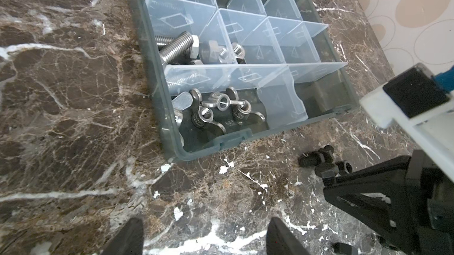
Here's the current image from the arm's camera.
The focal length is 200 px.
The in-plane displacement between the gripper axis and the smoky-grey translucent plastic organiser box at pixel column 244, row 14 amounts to 4.6 cm right and 8.3 cm up.
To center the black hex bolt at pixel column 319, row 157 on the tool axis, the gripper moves 15.5 cm right and 7.8 cm down.
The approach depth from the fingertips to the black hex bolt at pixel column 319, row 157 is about 15.1 cm.
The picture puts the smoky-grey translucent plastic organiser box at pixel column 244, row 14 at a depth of 22.3 cm.
